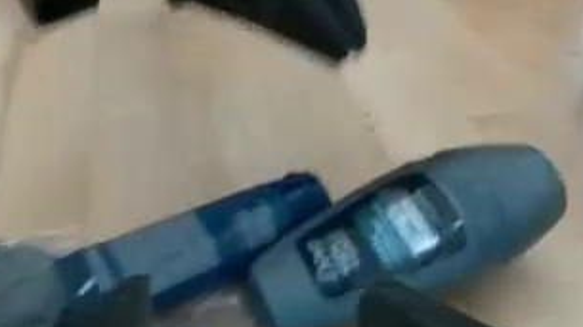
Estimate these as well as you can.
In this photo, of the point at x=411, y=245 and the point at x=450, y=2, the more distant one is the point at x=450, y=2.
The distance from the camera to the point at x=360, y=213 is 20.7 centimetres.
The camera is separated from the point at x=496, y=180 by 21.2 centimetres.
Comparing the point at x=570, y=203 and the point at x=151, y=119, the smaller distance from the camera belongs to the point at x=570, y=203.
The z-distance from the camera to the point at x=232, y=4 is 24.0 centimetres.
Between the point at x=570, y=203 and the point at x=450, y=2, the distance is 20.6 centimetres.
